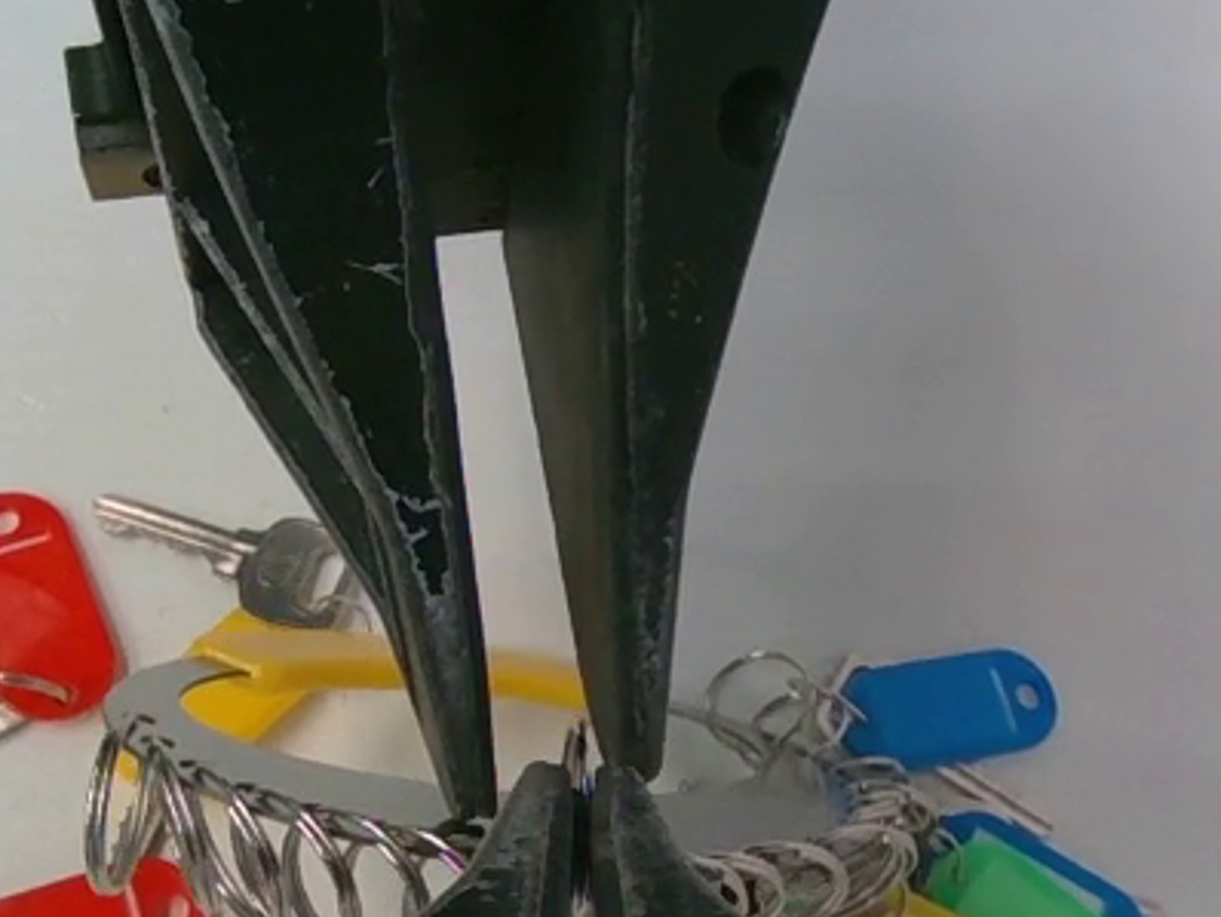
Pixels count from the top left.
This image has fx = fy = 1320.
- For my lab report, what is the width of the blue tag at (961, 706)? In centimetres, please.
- Approx. 2.1 centimetres.
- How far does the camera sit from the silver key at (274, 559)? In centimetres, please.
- Approx. 25.8 centimetres.
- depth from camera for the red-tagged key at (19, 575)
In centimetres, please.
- Approx. 24.7 centimetres.
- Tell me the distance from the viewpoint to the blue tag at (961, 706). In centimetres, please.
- Approx. 25.4 centimetres.
